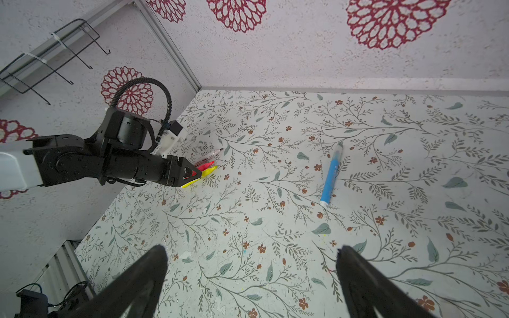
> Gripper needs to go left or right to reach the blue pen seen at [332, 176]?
right
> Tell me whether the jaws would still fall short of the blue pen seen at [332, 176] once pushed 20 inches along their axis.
no
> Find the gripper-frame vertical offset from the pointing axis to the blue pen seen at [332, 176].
4.5 inches down
